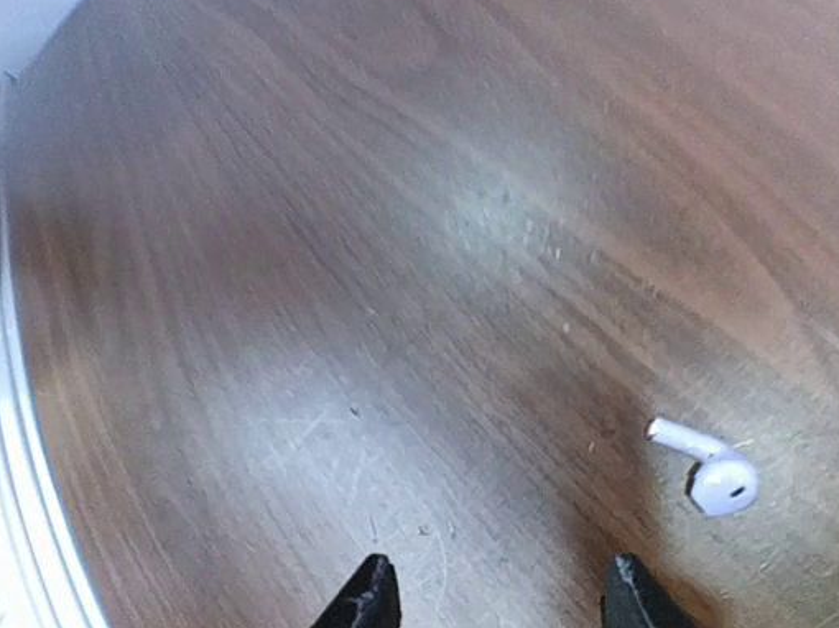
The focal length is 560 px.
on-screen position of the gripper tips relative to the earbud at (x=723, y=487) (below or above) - Below.
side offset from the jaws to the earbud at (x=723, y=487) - Right 5.6 centimetres.
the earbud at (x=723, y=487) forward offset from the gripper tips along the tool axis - 3.2 centimetres.
